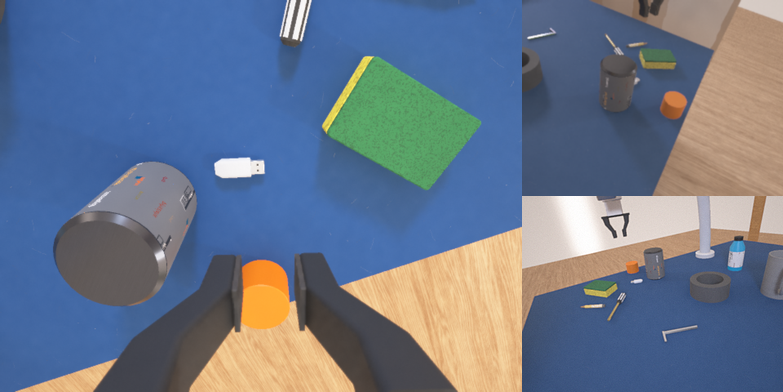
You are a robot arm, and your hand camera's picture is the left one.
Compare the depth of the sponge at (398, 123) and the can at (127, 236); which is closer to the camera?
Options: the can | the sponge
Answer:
the can
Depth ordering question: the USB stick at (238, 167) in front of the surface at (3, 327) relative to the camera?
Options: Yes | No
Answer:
Yes
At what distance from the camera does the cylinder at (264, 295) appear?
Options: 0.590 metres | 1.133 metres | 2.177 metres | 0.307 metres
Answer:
0.307 metres
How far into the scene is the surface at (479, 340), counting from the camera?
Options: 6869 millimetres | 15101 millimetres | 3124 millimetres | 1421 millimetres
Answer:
1421 millimetres
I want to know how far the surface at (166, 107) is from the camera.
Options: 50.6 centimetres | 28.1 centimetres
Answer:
28.1 centimetres
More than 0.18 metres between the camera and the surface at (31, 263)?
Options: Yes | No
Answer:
Yes
